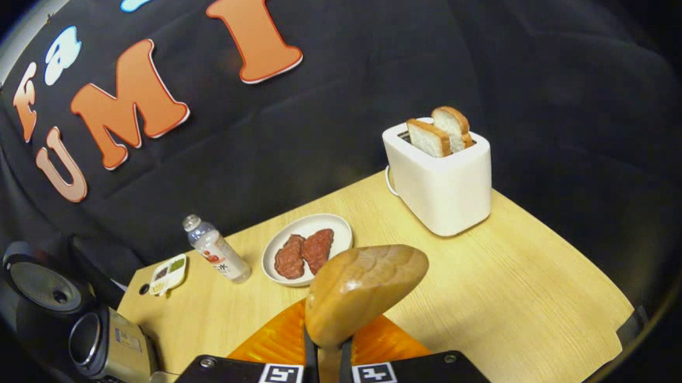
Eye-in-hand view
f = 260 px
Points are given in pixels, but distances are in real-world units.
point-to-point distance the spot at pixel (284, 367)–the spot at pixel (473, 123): 825 millimetres
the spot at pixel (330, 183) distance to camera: 715 millimetres
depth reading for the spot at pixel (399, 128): 483 millimetres
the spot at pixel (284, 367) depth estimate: 63 millimetres
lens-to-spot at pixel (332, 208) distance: 607 millimetres
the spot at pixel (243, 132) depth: 581 millimetres
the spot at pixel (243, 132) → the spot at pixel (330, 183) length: 290 millimetres
